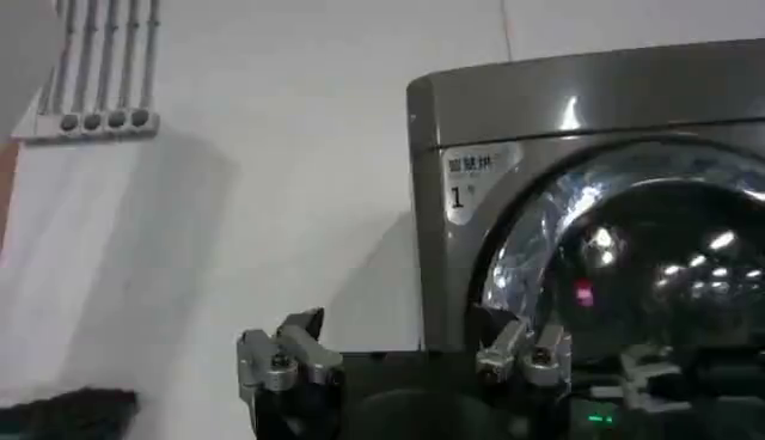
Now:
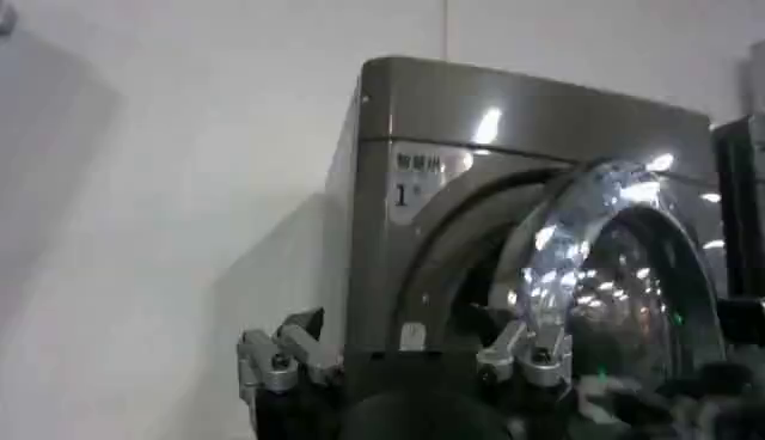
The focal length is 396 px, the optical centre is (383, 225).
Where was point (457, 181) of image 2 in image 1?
[509, 173]
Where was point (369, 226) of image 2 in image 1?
[433, 231]
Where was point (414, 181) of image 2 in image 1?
[467, 181]
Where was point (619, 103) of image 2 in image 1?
[690, 51]
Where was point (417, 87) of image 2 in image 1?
[458, 95]
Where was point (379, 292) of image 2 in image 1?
[450, 290]
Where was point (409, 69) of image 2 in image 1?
[448, 81]
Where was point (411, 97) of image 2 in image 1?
[454, 105]
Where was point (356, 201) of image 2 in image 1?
[418, 211]
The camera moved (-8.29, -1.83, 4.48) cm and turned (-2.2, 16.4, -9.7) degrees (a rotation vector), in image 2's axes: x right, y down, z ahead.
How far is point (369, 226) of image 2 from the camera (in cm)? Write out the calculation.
Match in image 1: (433, 231)
Lens distortion: small
Corrected for the turn = (433, 231) rotated by (2.2, -16.4, 9.7) degrees = (319, 214)
Parallax in x = 319 - 369 = -50 px
Pixels from centre = 319 - 383 = -64 px
Depth = (focal length · move right - pixels from centre · move ahead) / parallax = (396 · (-8.29) - (-64) · 4.48) / (-50) = (-3282.84 - (-286.72)) / (-50) = -2996.12 / (-50) = 59.9 cm
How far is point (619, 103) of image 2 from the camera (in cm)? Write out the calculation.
Match in image 1: (690, 51)
Lens distortion: small
Corrected for the turn = (690, 51) rotated by (2.2, -16.4, 9.7) degrees = (562, 100)
Parallax in x = 562 - 619 = -57 px
Pixels from centre = 562 - 383 = 179 px
Depth = (focal length · move right - pixels from centre · move ahead) / parallax = (396 · (-8.29) - 179 · 4.48) / (-57) = (-3282.84 - 801.92) / (-57) = -4084.76 / (-57) = 71.7 cm
